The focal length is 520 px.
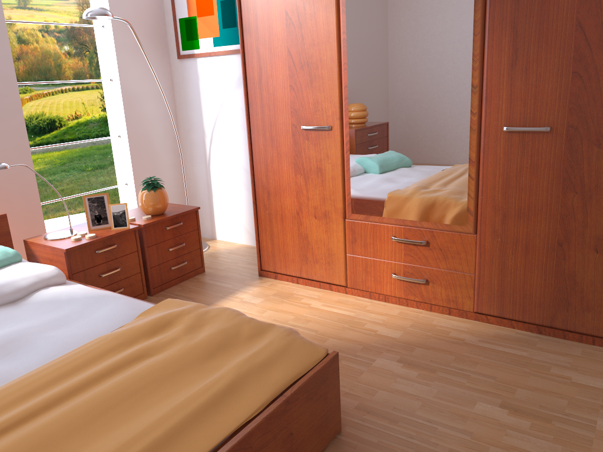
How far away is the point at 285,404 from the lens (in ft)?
4.77

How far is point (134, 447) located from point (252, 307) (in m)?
1.54

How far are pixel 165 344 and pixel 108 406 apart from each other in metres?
0.33

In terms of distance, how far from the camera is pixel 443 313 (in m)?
2.56

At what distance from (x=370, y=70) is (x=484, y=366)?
1.40 metres

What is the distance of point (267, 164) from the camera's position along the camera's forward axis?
2.94 metres

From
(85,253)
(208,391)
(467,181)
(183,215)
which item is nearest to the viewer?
(208,391)

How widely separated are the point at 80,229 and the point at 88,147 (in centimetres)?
265

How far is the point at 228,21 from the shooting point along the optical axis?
340 centimetres

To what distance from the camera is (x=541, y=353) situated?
217 centimetres

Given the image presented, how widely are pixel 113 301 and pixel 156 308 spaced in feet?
0.84

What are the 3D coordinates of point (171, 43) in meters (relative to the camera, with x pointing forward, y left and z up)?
(3.74, 0.93, 1.31)

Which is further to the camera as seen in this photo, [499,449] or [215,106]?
[215,106]

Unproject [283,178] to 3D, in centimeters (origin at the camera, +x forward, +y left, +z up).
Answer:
(290, 10, 27)

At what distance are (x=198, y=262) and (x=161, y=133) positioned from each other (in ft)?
3.63

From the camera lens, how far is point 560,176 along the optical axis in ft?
6.93

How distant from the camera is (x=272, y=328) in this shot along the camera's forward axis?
1.80m

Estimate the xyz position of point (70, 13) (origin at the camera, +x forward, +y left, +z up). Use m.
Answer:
(4.86, 2.15, 1.97)

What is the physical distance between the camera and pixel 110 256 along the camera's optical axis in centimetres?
273

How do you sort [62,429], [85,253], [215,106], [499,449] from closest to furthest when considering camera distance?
1. [62,429]
2. [499,449]
3. [85,253]
4. [215,106]

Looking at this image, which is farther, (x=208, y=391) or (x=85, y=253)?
(x=85, y=253)

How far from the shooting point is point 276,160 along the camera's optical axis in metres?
2.90

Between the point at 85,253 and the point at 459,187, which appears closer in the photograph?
the point at 459,187
